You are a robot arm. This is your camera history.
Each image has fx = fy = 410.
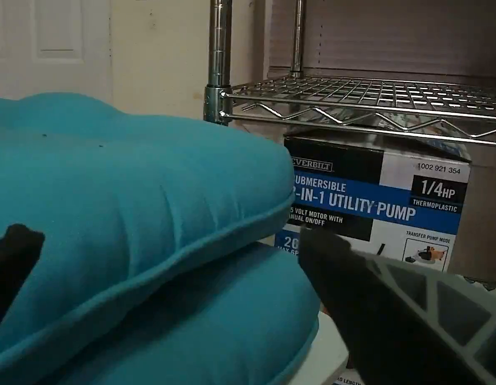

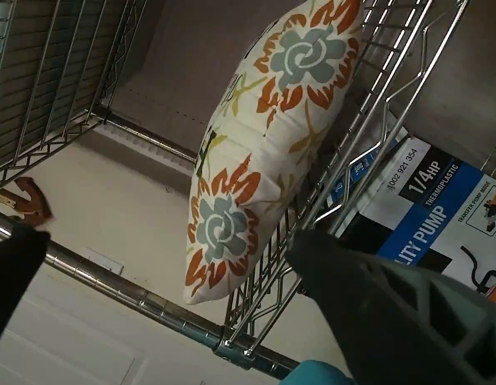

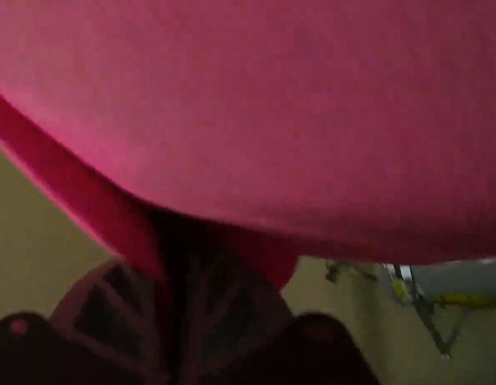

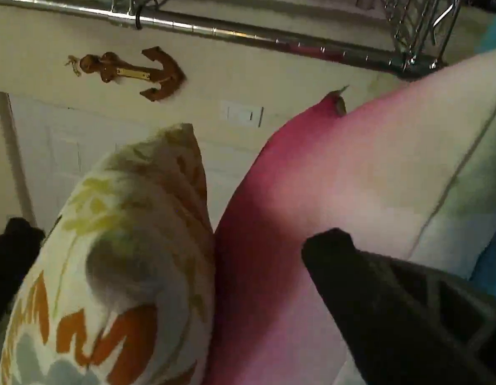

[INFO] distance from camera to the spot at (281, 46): 0.46 m
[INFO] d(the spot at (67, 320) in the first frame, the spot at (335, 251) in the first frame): 0.10 m
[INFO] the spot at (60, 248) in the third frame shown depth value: 1.88 m
